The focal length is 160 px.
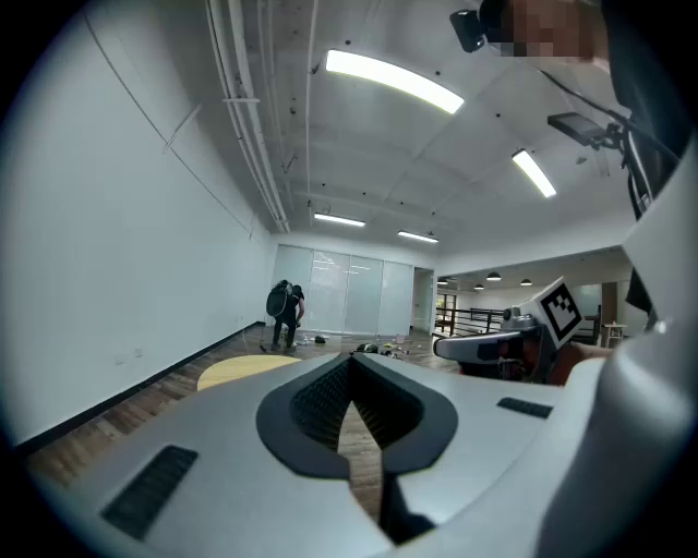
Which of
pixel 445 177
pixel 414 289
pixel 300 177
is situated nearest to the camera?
pixel 445 177

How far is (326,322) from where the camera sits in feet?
15.201

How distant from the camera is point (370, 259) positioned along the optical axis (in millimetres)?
5139

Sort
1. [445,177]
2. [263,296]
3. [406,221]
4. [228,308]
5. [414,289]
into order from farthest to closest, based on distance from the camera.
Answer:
1. [414,289]
2. [406,221]
3. [263,296]
4. [445,177]
5. [228,308]

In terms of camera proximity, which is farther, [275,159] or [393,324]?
[393,324]

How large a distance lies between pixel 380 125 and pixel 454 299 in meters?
5.935

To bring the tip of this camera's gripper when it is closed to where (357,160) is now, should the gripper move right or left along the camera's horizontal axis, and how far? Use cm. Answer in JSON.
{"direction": "right", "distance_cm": 14.0}

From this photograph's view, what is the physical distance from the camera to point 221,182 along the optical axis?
173.9 cm

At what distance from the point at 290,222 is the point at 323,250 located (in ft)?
4.287

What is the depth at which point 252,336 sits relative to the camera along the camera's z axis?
3143 mm

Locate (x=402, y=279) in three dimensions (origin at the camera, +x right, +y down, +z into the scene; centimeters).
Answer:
(175.9, 8.8, 532.6)

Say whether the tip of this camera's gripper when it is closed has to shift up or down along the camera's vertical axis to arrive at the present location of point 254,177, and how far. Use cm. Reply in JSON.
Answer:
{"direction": "up", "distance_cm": 157.7}

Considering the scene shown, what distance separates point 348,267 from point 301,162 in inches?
119.97

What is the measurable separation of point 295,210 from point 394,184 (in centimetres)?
297.8

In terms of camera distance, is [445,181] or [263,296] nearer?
[445,181]

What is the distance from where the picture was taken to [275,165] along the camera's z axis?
2.866m

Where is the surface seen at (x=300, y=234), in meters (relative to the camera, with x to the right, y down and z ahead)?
(-1.476, -1.258, 4.722)

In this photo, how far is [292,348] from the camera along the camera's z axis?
2.888 m

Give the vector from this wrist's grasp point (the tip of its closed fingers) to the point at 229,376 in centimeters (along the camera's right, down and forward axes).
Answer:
(-51.4, 36.7, 42.9)

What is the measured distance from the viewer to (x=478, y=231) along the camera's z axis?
406.5cm

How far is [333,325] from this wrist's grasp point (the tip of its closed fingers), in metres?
4.782

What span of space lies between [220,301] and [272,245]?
2.570m

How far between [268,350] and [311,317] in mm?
2000

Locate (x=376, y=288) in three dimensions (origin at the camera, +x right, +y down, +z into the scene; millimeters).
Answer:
(836, 356, 5083)

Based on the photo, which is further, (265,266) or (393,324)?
(393,324)

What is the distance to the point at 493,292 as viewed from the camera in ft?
16.039

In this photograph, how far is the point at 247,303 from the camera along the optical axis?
11.014 feet
